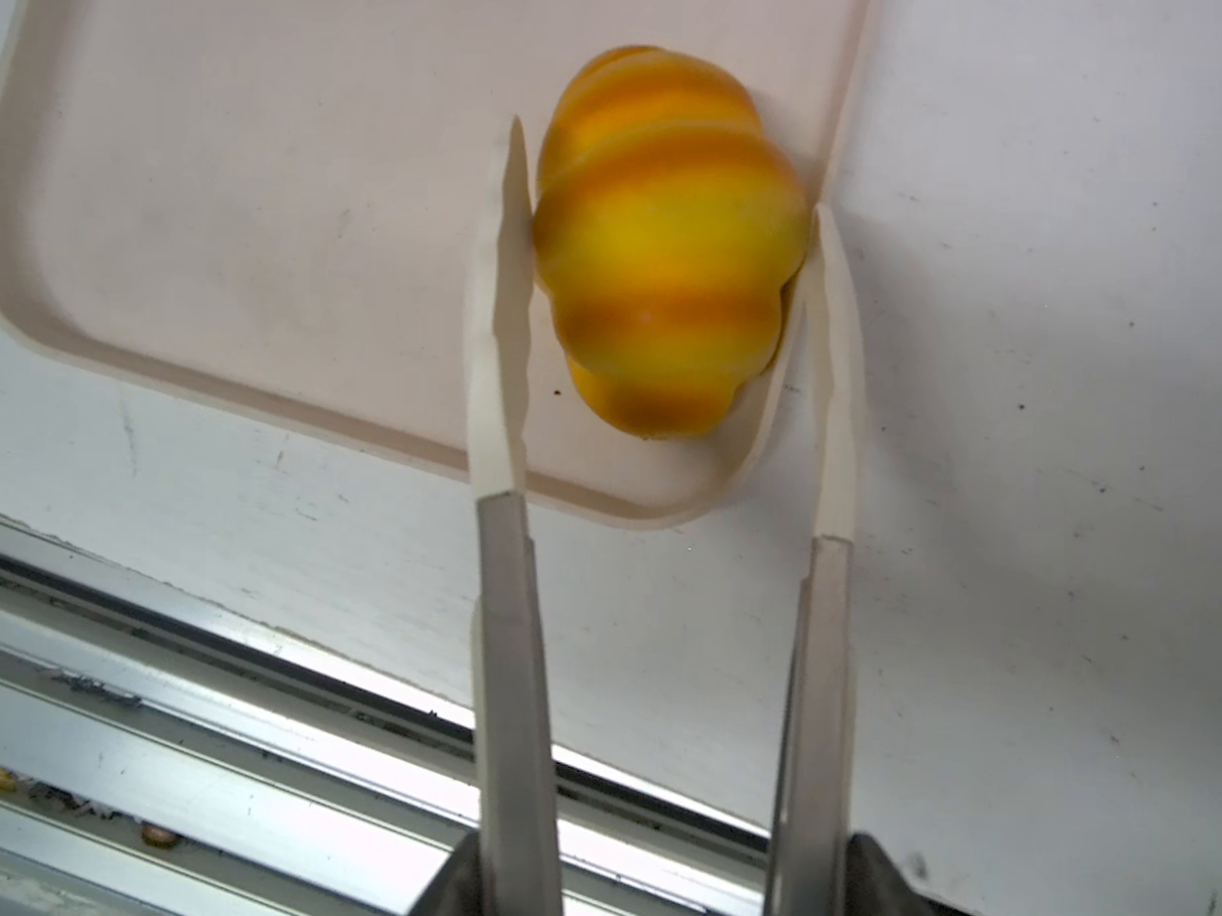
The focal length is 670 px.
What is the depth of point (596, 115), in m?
0.151
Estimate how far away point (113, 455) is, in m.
0.189
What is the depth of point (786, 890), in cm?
8.4
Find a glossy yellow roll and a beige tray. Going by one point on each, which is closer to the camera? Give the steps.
Glossy yellow roll: at (674, 204), depth ≈ 13.7 cm
Beige tray: at (269, 63), depth ≈ 19.0 cm
Compare the depths: 13.7 < 19.0
Answer: glossy yellow roll
